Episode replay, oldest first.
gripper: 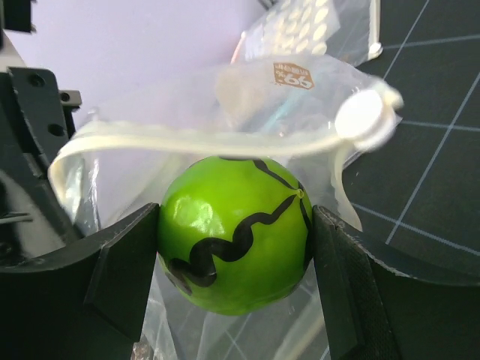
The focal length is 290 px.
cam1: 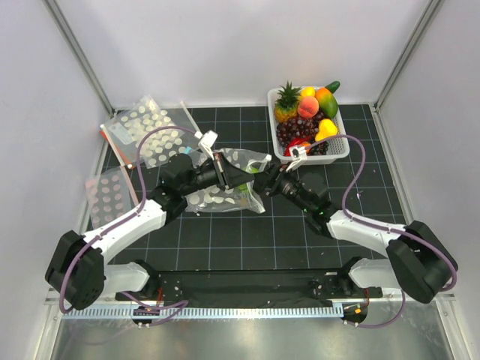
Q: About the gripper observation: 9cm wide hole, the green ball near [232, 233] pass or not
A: Yes
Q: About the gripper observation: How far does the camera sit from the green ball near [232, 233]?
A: About 11.1cm.
